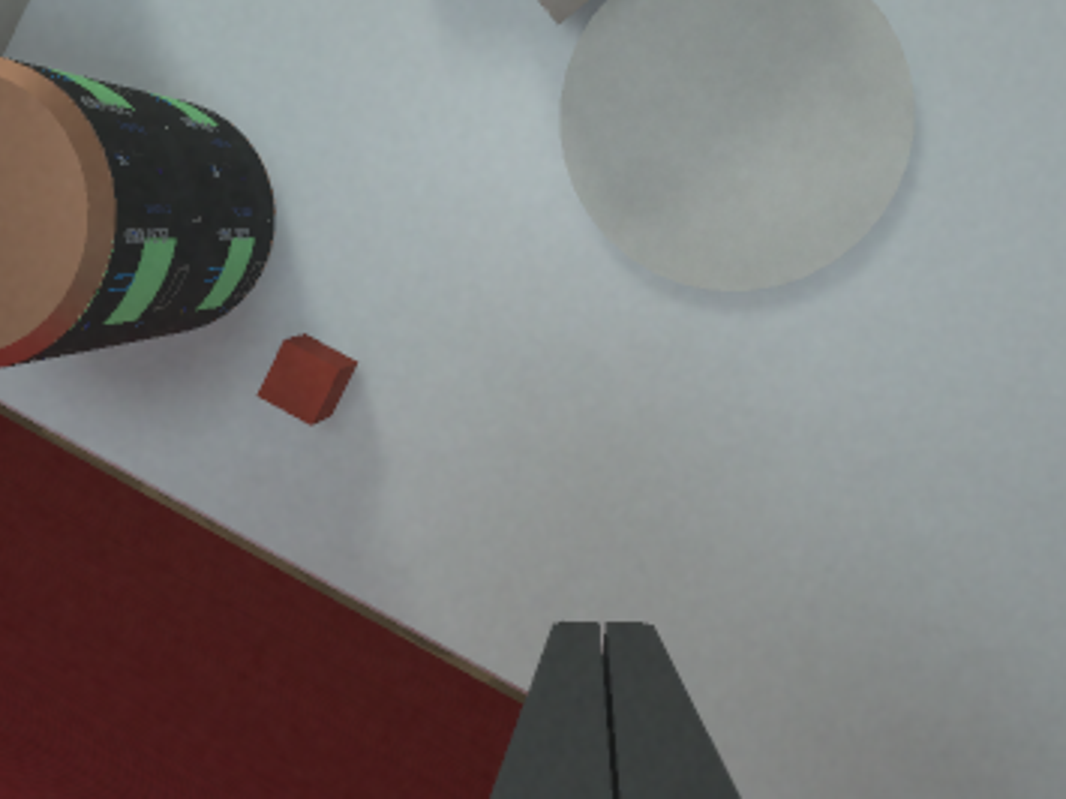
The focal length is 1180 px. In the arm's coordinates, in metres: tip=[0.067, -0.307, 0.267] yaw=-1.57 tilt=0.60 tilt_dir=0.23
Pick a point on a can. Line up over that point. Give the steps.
Can: pixel (40, 214)
Going straight down, the gripper lands at: (665, 393)
Error right in the picture ≈ -0.137 m
Error up in the picture ≈ 0.052 m
Picture right, in the arm's axes = (cos(yaw), sin(yaw)) = (cos(-1.57), sin(-1.57)) = (0.001, -1.000)
Picture up, in the arm's axes = (-sin(yaw), cos(yaw)) = (1.000, 0.001)
Move = error right × picture right + error up × picture up = -0.137 × (0.001, -1.000) + 0.052 × (1.000, 0.001) = (0.052, 0.137) m
Target = tip + move = (0.067, -0.307) + (0.052, 0.137) = (0.119, -0.170) m
Distance to move = √(0.052² + 0.137²) = 0.147 m
Lined up before moving (within 0.02 m)? 0.147 ≥ 0.02, so no
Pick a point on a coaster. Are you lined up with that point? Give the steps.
Coaster: pixel (737, 115)
Going straight down, the gripper lands at: (665, 393)
Error right in the picture ≈ 0.020 m
Error up in the picture ≈ 0.082 m
Picture right, in the arm's axes = (cos(yaw), sin(yaw)) = (cos(-1.57), sin(-1.57)) = (0.001, -1.000)
Picture up, in the arm's axes = (-sin(yaw), cos(yaw)) = (1.000, 0.001)
Move = error right × picture right + error up × picture up = 0.020 × (0.001, -1.000) + 0.082 × (1.000, 0.001) = (0.082, -0.020) m
Target = tip + move = (0.067, -0.307) + (0.082, -0.020) = (0.149, -0.327) m
Distance to move = √(0.082² + (-0.020)²) = 0.084 m
Lined up (within 0.02 m)? 0.084 ≥ 0.02, so no
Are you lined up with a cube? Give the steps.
Cube: pixel (307, 379)
Going straight down, the gripper lands at: (665, 393)
Error right in the picture ≈ -0.105 m
Error up in the picture ≈ 0.004 m
Picture right, in the arm's axes = (cos(yaw), sin(yaw)) = (cos(-1.57), sin(-1.57)) = (0.001, -1.000)
Picture up, in the arm's axes = (-sin(yaw), cos(yaw)) = (1.000, 0.001)
Move = error right × picture right + error up × picture up = -0.105 × (0.001, -1.000) + 0.004 × (1.000, 0.001) = (0.004, 0.105) m
Target = tip + move = (0.067, -0.307) + (0.004, 0.105) = (0.071, -0.202) m
Distance to move = √(0.004² + 0.105²) = 0.105 m
Lined up (within 0.02 m)? 0.105 ≥ 0.02, so no
